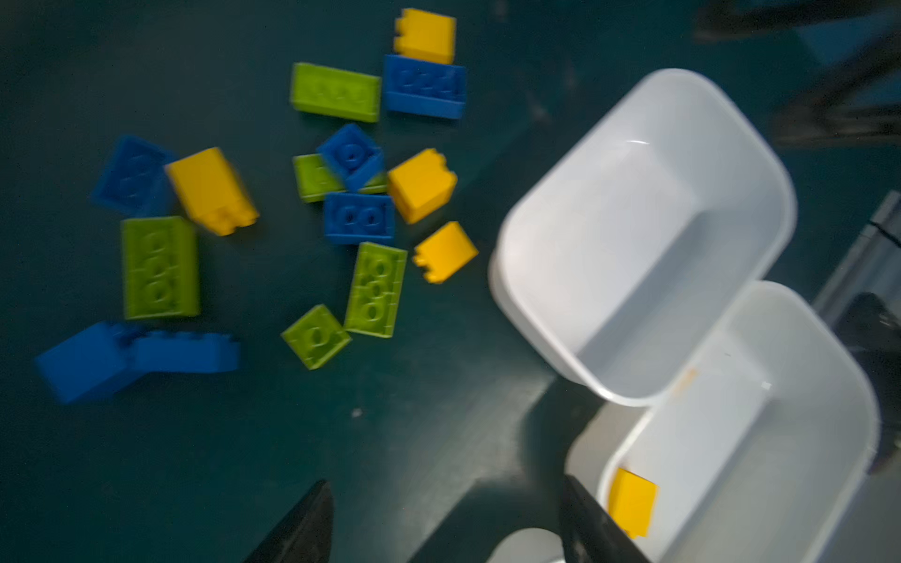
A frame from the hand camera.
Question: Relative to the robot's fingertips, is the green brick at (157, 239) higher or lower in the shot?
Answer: The green brick at (157, 239) is higher in the shot.

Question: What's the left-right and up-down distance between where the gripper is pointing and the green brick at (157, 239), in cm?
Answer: I'd say 19.5 centimetres to the left and 2.9 centimetres up.

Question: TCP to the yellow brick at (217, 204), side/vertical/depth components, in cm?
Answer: The move is 15.1 centimetres to the left, 4.9 centimetres up and 16.0 centimetres forward.

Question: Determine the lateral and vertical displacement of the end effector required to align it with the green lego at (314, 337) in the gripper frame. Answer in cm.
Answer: To center the green lego at (314, 337) on the tool axis, the gripper moves 9.2 centimetres to the left and 3.4 centimetres down.

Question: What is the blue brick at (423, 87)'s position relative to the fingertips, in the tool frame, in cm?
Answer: Estimate: 1.4 centimetres to the left, 12.1 centimetres up and 24.6 centimetres forward.

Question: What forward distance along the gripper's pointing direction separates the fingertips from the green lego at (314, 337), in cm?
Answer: That'd be 13.3 centimetres.

